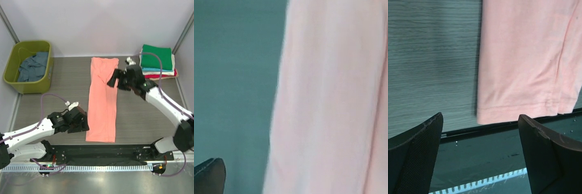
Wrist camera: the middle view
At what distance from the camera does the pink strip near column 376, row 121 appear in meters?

Approx. 0.318 meters.

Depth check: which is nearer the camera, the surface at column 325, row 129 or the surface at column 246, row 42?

The surface at column 325, row 129.

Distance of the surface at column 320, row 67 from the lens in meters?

Approx. 0.357 meters.

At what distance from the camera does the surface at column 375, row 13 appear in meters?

Approx. 0.324 meters.

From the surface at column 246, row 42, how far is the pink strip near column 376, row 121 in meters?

Approx. 0.196 meters.

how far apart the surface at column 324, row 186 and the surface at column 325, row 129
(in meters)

Approx. 0.064 meters.

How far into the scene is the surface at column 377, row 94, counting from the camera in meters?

Approx. 0.319 meters.

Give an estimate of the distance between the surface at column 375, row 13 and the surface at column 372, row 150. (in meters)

Approx. 0.137 meters.

